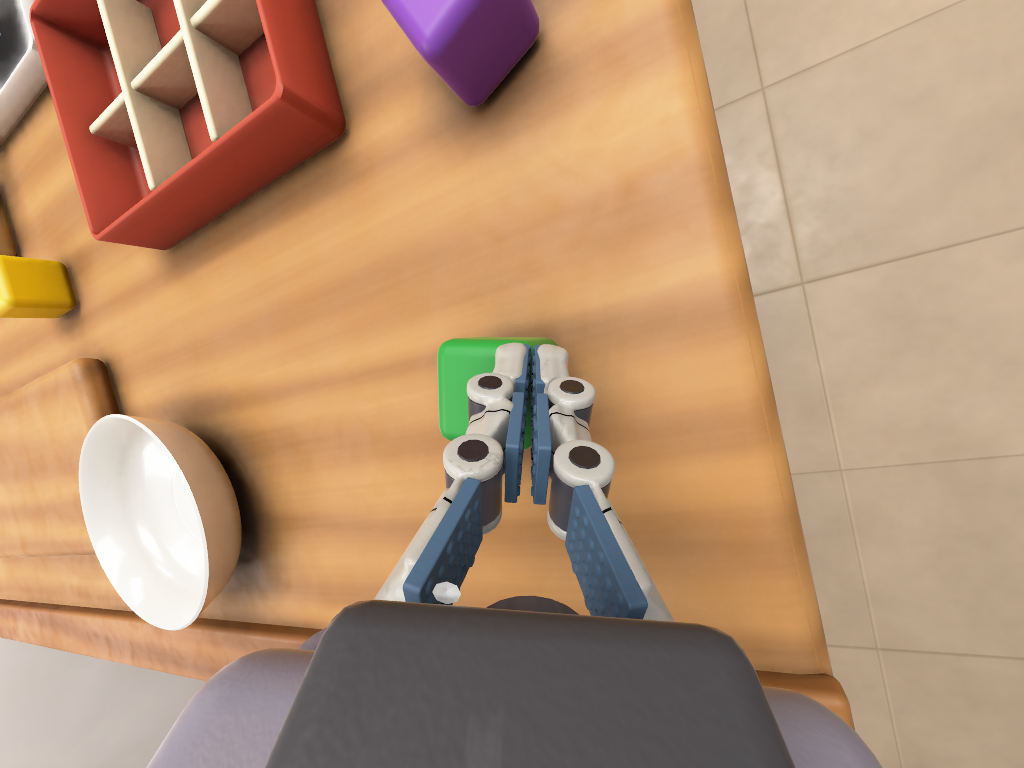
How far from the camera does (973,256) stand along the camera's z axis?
770mm

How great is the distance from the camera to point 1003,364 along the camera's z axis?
0.774 m

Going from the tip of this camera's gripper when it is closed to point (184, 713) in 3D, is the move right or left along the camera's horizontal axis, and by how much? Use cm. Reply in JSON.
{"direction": "left", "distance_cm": 4.2}

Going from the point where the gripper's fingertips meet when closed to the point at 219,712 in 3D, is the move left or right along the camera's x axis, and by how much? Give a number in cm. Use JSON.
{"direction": "left", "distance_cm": 3.7}

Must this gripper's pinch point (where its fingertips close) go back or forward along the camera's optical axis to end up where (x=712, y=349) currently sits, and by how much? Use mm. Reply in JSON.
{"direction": "forward", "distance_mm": 35}

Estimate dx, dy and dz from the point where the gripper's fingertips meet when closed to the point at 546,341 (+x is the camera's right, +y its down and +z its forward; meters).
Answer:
(0.010, -0.023, 0.045)

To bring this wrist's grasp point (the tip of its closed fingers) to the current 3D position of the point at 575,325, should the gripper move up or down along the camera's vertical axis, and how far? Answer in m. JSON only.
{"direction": "up", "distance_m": 0.033}

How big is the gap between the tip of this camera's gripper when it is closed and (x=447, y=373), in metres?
0.050

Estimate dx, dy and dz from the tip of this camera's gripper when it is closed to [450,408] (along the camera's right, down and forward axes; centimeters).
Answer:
(-3.5, 0.9, 3.6)

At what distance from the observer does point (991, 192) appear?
2.456 feet

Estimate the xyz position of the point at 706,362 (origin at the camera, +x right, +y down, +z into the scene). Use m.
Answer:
(0.090, -0.010, 0.177)

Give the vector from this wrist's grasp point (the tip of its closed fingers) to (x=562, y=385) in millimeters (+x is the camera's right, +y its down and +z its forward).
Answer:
(9, -2, -20)

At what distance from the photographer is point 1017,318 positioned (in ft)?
2.487

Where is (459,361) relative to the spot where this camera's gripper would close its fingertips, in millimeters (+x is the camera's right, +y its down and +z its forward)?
(-30, -13, 30)

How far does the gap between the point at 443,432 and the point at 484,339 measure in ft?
0.158

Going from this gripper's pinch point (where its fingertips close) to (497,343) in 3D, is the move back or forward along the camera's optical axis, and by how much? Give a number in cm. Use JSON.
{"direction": "forward", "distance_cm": 2.6}

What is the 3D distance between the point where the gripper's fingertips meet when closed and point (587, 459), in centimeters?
5.1

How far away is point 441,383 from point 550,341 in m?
0.058

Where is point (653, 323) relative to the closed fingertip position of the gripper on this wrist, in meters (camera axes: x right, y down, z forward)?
(0.062, -0.032, 0.044)

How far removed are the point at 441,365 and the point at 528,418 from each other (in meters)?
0.047
